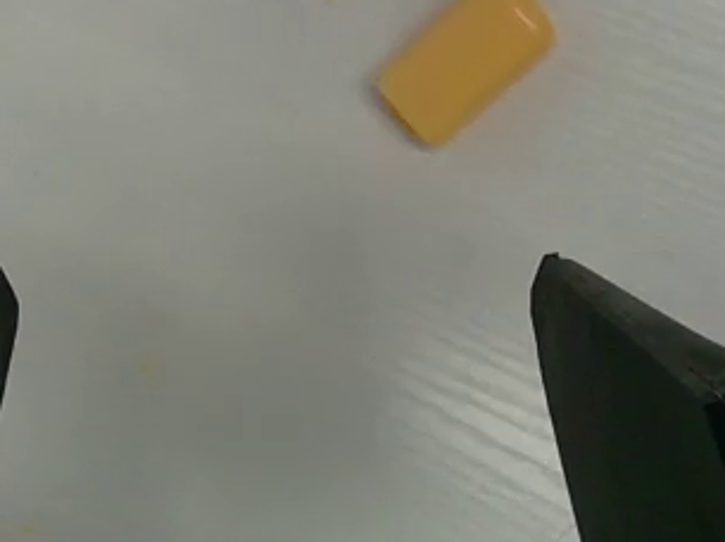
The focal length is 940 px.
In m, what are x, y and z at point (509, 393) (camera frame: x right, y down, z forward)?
(0.038, 0.031, 0.253)

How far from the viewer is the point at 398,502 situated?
26.7cm

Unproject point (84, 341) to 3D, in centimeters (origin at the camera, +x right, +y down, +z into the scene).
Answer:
(-8.3, 2.1, 28.0)

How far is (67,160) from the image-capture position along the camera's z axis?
0.269m

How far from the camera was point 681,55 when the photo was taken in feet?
0.738

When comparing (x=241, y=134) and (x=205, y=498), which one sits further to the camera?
(x=205, y=498)

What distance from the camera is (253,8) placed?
246 mm

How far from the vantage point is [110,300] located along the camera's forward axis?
27.5 cm

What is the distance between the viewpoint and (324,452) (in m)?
0.269

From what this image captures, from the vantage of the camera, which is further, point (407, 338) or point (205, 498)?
point (205, 498)

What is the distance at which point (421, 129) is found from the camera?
23.1 cm

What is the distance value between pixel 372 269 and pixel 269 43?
66 millimetres

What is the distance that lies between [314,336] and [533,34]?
0.330 ft

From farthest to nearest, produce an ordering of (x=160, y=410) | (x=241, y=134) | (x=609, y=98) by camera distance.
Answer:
(x=160, y=410) → (x=241, y=134) → (x=609, y=98)

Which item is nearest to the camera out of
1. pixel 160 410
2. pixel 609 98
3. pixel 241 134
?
pixel 609 98

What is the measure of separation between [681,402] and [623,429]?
18 millimetres

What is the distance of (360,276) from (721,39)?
0.353ft

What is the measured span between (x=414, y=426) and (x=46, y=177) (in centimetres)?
12.8

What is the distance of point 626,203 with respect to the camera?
23.6cm

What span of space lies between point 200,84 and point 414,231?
0.071m

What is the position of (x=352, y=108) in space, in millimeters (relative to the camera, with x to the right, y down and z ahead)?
(-3, -43, 246)

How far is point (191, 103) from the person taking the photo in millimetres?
256
